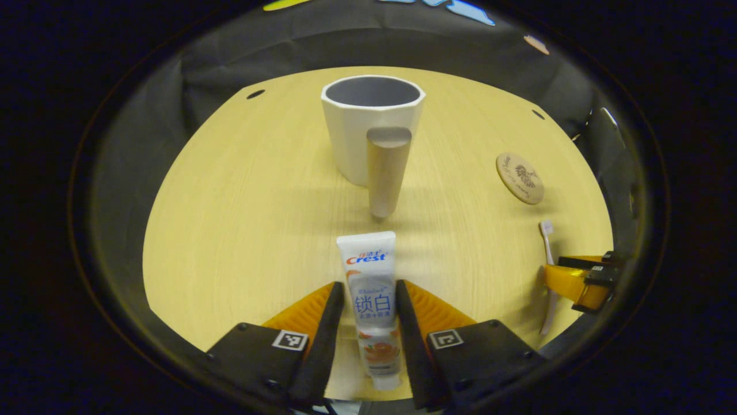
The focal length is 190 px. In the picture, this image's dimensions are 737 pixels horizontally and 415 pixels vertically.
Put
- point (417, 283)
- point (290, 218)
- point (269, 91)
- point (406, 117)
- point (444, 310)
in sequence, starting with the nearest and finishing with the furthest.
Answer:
1. point (444, 310)
2. point (406, 117)
3. point (417, 283)
4. point (290, 218)
5. point (269, 91)

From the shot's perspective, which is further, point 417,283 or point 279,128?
point 279,128

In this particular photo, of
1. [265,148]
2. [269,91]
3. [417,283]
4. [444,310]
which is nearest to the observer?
[444,310]

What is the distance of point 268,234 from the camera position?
6.89 inches

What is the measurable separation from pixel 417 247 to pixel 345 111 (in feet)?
0.471

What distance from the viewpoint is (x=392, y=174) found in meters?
0.110

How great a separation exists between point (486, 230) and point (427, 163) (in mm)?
115

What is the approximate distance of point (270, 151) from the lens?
0.232 metres

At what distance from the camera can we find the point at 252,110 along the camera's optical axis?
0.986 ft

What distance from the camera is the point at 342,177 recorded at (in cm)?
20.4

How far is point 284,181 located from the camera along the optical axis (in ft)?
0.673

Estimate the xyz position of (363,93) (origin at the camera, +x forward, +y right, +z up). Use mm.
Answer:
(150, -5, 135)

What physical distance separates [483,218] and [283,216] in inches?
8.72

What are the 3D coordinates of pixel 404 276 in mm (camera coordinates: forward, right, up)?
(153, 32, -67)

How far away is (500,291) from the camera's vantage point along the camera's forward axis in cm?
13.8

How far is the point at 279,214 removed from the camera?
0.186 m

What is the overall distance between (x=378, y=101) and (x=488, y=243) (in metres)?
0.206

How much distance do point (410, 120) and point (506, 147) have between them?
9.36 inches

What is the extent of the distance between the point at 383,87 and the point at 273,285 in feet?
0.806

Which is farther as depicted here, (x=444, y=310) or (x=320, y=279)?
(x=320, y=279)

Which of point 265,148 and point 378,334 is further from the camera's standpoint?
point 265,148

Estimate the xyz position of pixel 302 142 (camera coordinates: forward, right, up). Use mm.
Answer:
(237, -95, 113)

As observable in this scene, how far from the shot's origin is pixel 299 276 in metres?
0.156
